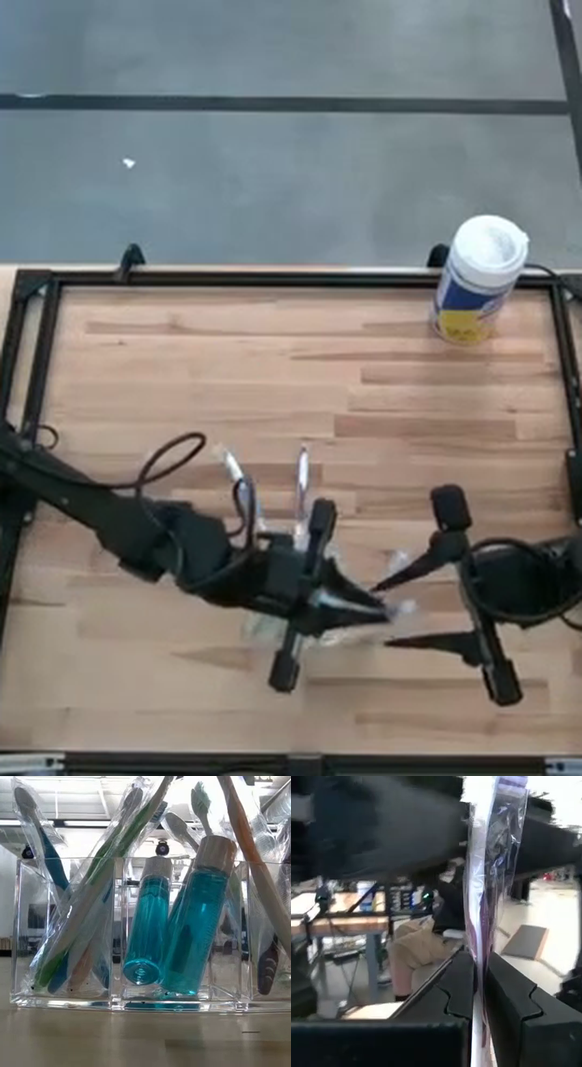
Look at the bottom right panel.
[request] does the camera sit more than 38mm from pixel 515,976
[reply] Yes.
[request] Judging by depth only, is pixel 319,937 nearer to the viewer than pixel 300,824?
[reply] No.
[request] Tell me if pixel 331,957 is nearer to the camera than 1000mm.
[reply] No.
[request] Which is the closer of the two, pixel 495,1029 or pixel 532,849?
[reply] Pixel 495,1029.
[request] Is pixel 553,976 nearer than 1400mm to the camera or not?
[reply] No.
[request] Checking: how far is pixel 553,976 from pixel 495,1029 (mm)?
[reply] 2887mm.
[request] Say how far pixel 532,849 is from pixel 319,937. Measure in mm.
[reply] 1523mm.
